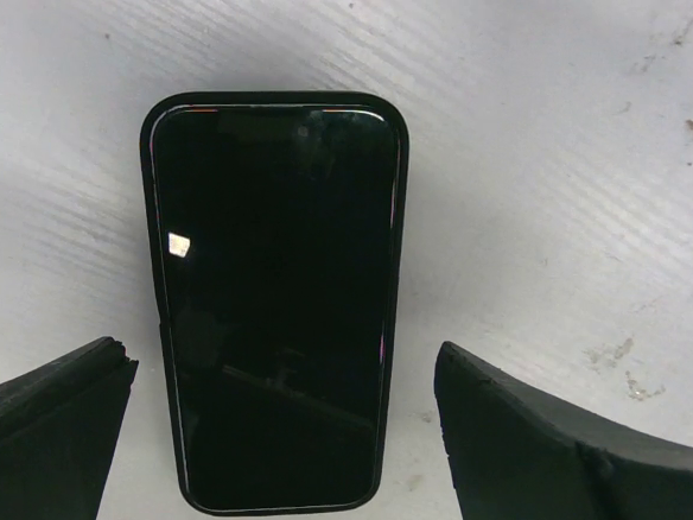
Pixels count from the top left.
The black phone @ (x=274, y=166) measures 7.5 centimetres across.
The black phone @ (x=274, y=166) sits 14.6 centimetres from the camera.
